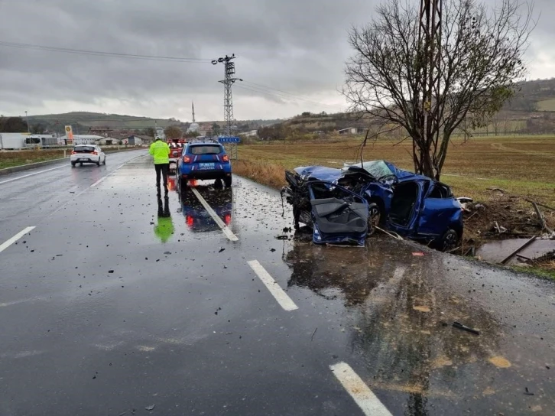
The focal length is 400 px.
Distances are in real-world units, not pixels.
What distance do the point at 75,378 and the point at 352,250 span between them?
185 inches

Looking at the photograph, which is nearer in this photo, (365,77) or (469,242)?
(469,242)

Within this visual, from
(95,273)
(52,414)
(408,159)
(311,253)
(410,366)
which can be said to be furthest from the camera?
(408,159)

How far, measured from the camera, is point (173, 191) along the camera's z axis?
14.4 metres

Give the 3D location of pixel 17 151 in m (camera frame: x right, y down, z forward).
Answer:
(-40.54, -8.87, 62.00)

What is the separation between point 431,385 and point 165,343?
89.5 inches

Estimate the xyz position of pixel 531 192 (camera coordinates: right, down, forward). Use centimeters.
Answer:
(966, -60, 1512)

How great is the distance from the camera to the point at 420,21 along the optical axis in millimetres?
10492

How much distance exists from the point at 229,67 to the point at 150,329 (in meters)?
29.1

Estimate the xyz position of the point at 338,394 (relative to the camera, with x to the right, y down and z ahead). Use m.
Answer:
(0.44, 1.36, 2.90)

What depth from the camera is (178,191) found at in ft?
46.8

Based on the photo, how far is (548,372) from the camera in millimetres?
3172

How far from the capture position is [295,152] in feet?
205

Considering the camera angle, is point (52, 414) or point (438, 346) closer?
point (52, 414)

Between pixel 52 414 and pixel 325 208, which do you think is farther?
pixel 325 208

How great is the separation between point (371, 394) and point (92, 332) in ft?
8.70

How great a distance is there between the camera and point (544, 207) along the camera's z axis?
1120 centimetres

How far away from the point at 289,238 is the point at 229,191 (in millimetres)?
6956

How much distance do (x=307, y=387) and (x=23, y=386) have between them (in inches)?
84.0

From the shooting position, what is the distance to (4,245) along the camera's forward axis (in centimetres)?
692

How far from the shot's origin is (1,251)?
6516 mm

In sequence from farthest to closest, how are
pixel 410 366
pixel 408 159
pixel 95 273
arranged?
pixel 408 159 → pixel 95 273 → pixel 410 366

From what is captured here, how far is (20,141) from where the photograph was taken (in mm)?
76625
